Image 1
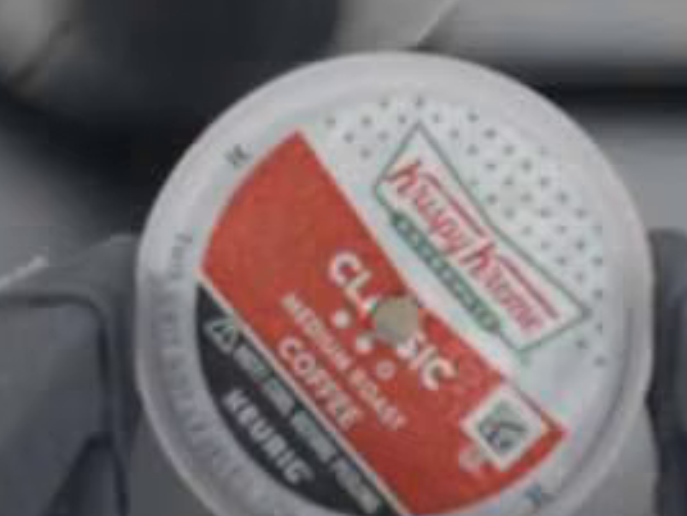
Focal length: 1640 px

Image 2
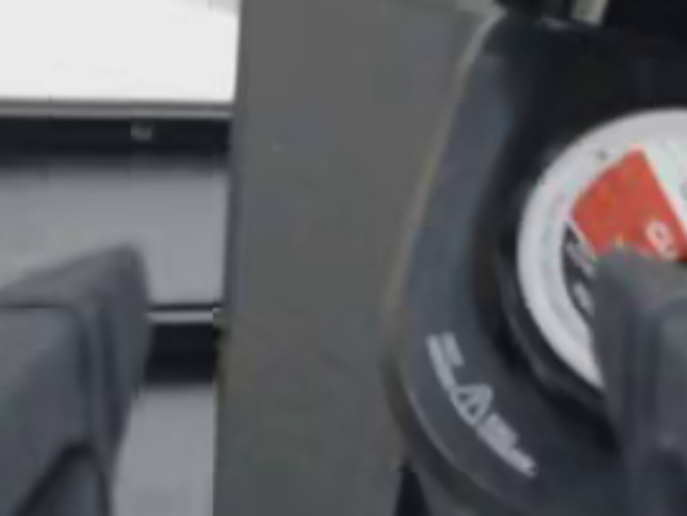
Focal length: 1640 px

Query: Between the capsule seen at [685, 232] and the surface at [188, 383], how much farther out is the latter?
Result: 405 mm.
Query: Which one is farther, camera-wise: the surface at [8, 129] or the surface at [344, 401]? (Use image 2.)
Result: The surface at [8, 129].
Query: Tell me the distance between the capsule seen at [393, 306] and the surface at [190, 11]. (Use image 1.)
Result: 541 mm.
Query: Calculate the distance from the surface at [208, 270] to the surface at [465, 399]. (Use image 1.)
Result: 21 mm.
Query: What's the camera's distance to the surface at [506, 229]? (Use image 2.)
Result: 261 mm.
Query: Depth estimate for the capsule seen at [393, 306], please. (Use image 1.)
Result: 120 mm.
